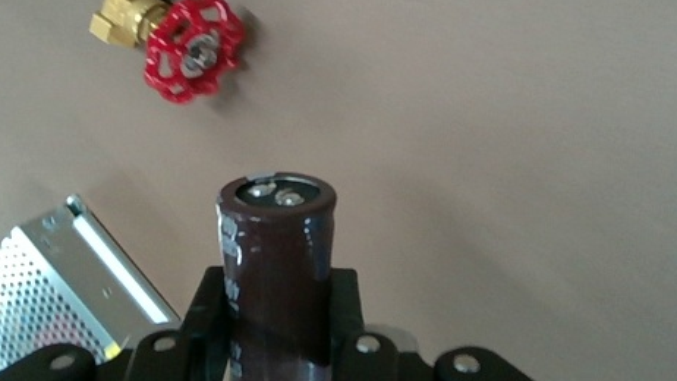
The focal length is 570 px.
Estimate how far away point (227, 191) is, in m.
0.14
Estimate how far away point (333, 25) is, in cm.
25.9
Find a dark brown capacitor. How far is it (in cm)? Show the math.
Position in the image: (277, 254)
Edges: (227, 304), (330, 304)
Size in pixels = 330 - 227 = 103 px
True size ~ 2.5 cm
Distance = focal length * true size / size in pixels = 570 * 2.5 / 103 = 13.8 cm
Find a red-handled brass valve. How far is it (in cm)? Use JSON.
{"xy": [186, 46], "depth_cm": 23.8}
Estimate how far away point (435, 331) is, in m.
0.27
